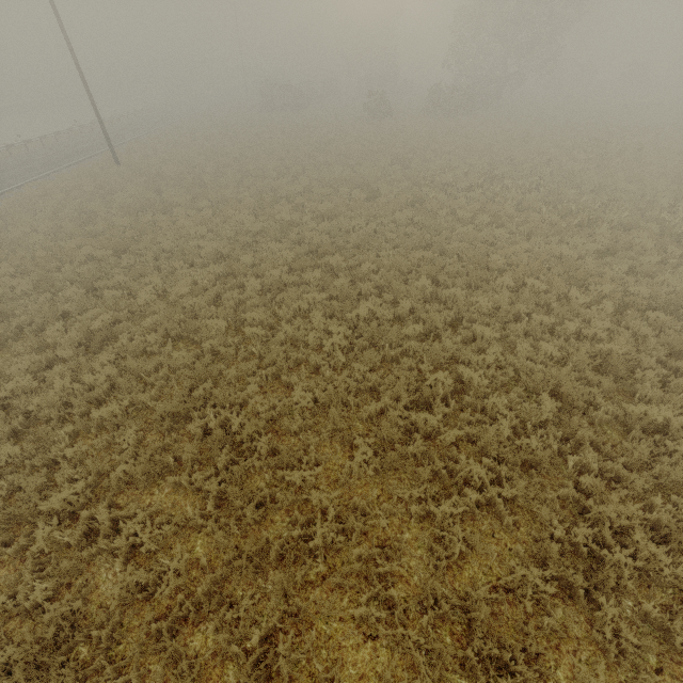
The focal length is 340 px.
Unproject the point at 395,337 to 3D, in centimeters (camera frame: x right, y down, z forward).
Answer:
(137, -10, 870)

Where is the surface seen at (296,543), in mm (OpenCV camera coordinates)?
(-711, 3171, 5355)

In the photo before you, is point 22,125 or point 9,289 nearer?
point 9,289

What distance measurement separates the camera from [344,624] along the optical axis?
4695 mm

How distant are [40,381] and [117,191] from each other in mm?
15654

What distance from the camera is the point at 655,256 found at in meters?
10.8

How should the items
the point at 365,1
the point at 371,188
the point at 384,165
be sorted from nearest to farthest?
the point at 371,188
the point at 384,165
the point at 365,1

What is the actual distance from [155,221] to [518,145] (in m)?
24.5

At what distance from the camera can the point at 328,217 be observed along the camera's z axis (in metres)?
15.6

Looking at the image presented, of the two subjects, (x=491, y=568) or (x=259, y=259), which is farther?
(x=259, y=259)

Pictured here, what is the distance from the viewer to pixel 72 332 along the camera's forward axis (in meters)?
9.59

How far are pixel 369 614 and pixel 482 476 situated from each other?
9.48 ft

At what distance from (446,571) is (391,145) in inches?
1044

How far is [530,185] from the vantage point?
1667cm

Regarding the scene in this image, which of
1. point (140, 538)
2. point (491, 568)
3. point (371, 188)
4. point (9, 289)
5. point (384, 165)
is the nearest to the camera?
point (491, 568)

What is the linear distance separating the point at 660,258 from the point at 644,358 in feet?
17.9

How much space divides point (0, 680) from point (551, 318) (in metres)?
11.7

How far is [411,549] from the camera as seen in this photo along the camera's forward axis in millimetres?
5367

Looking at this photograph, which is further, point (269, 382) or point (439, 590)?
point (269, 382)

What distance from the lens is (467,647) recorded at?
447 cm

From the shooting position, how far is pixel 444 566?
5.09 metres

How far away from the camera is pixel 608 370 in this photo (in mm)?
7719
